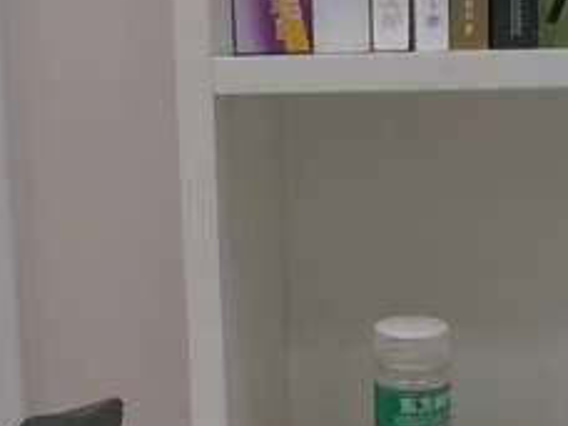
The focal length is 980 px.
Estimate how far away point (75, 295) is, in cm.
75.7
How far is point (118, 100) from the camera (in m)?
0.730
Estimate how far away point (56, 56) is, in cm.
73.2
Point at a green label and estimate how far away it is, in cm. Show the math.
Position in the image: (407, 414)
Edges: (374, 412), (449, 412)
Size in pixels = 449 - 374 = 75 px
Real size ≈ 3.9 cm
Distance from the camera = focal length × real size / size in pixels = 980 × 3.9 / 75 = 51.0 cm
